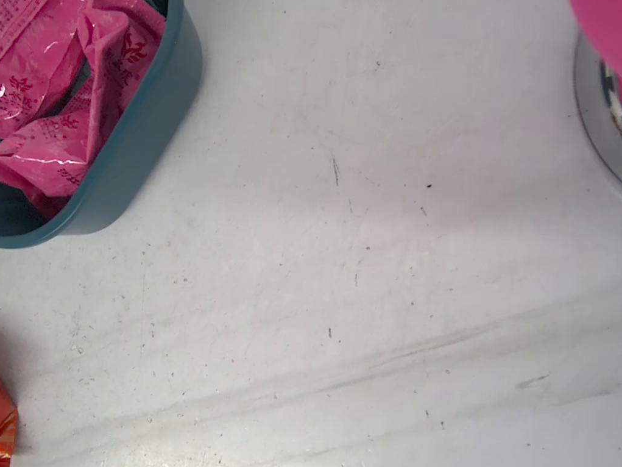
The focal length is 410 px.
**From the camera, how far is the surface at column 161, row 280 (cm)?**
24.1 centimetres

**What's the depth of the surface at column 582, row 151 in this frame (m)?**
0.228 metres

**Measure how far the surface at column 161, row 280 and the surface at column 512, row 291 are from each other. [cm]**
19.8 centimetres

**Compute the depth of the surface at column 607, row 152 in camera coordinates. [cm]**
22.3 centimetres

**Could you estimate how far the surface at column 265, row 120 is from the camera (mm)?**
243 millimetres

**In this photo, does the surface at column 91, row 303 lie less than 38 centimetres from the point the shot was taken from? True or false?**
true

